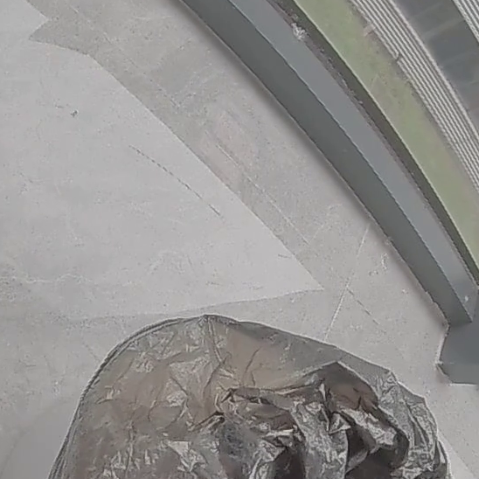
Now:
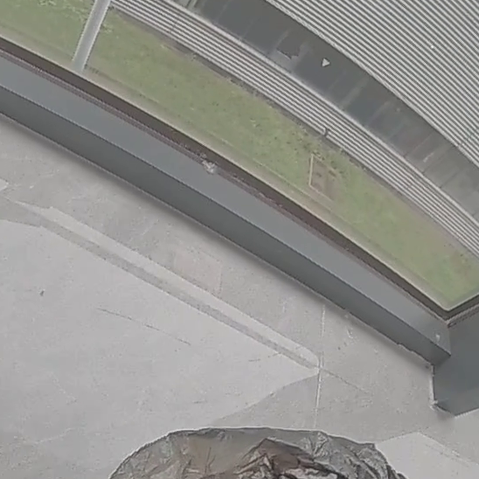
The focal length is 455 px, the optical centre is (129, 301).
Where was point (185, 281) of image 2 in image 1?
[236, 148]
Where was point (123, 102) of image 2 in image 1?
out of view
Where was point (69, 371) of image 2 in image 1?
[83, 210]
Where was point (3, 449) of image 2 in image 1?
out of view
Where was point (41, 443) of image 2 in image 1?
[32, 284]
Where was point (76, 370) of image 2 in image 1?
[91, 211]
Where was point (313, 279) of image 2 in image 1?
[368, 193]
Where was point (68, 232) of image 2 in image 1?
[120, 55]
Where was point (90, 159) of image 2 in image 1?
out of view
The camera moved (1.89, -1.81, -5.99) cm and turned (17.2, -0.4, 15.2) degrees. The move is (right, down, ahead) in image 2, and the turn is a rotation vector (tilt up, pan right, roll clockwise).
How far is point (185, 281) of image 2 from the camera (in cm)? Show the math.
Same point in image 1: (236, 148)
Lens distortion: too large to triangulate
Depth ≈ 52.2 cm
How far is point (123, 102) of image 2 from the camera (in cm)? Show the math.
Same point in image 1: out of view, so can't triangulate
Depth ≈ 56.1 cm
